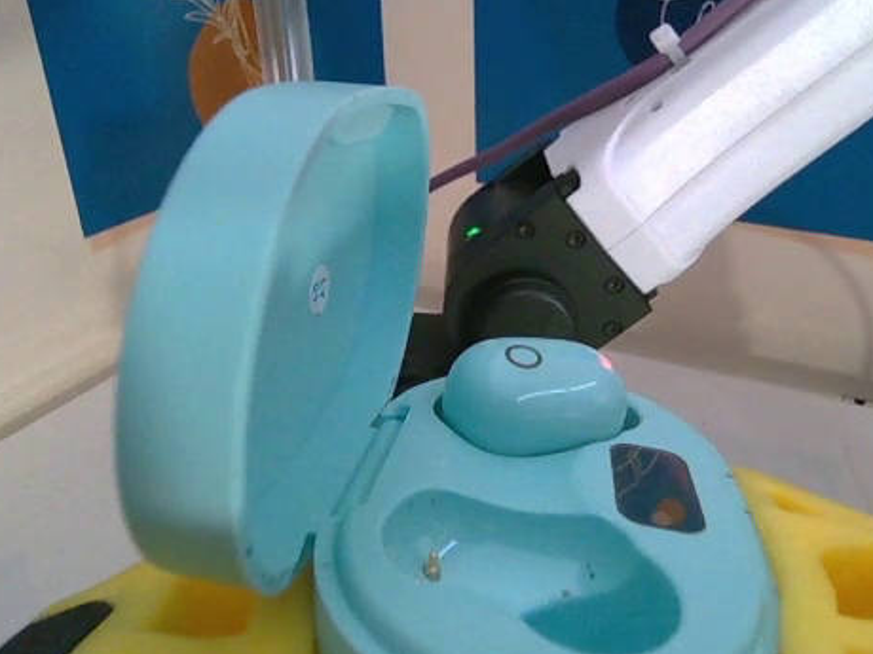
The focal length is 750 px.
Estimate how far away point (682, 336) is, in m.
0.792
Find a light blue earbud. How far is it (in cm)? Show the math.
Position in the image: (520, 397)
Edges: (443, 398), (625, 398)
Apparent span = 625 - 443 = 182 px
Physical span ~ 2.0 cm
Depth = focal length * physical span / apparent span = 750 * 2.0 / 182 = 8.2 cm
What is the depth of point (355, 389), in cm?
8.8
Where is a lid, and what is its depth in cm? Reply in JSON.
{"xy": [238, 406], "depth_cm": 4.7}
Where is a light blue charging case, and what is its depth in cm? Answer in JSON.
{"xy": [596, 563], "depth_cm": 6.5}
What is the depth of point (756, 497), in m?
0.077
